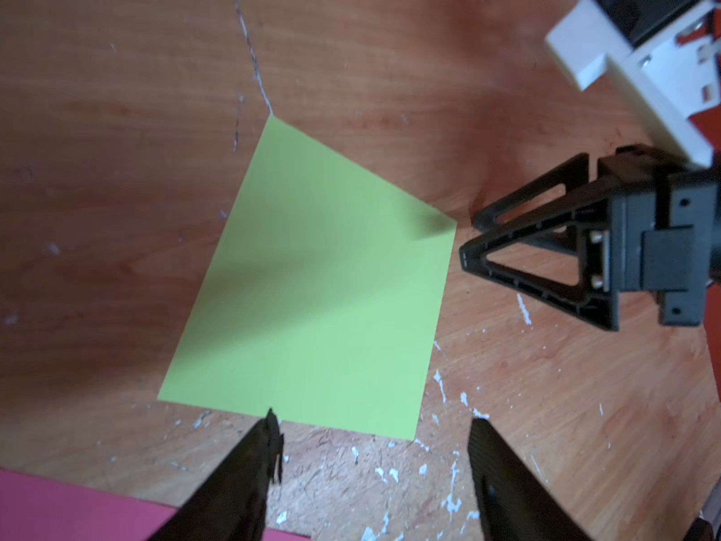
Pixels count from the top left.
- point (494, 77) observed depth (m): 0.26
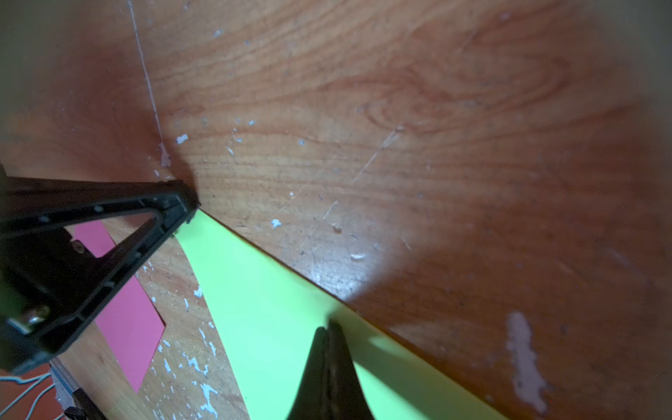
- point (113, 154) observed depth (m): 0.16
